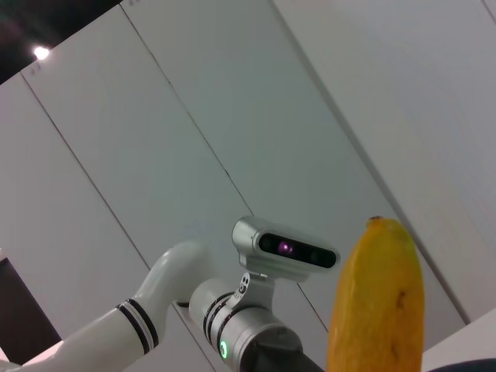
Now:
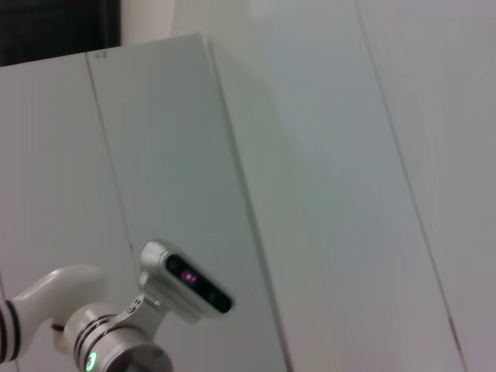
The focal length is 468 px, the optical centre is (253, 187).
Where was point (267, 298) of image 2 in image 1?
[376, 188]
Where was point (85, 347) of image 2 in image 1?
[212, 335]
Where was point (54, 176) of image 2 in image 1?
[138, 135]
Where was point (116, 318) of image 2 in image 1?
[233, 300]
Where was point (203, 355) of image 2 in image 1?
hidden
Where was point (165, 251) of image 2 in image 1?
[255, 233]
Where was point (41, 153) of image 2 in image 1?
[119, 118]
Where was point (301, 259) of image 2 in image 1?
[401, 145]
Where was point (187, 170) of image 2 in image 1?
[257, 88]
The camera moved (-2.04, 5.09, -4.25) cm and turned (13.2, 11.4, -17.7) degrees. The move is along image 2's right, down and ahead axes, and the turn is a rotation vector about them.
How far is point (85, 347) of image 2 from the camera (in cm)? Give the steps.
Same point in image 1: (212, 335)
Lens distortion: small
With the camera's turn undone = (212, 335) rotated by (-13.2, -11.4, 17.7) degrees = (37, 436)
Parallax in y = 436 - 347 = 89 px
Pixels from centre = 436 - 187 = 249 px
Depth = (focal length * move down - pixels from centre * move ahead) / parallax = (468 * 5.09 - 249 * (-4.25)) / 89 = (2382.12 - (-1058.25)) / 89 = 3440.37 / 89 = 38.7 cm
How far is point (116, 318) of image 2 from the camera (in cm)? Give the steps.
Same point in image 1: (233, 300)
Lens distortion: small
With the camera's turn undone = (233, 300) rotated by (-13.2, -11.4, 17.7) degrees = (76, 400)
Parallax in y = 400 - 318 = 82 px
Pixels from centre = 400 - 187 = 213 px
Depth = (focal length * move down - pixels from centre * move ahead) / parallax = (468 * 5.09 - 213 * (-4.25)) / 82 = (2382.12 - (-905.25)) / 82 = 3287.37 / 82 = 40.1 cm
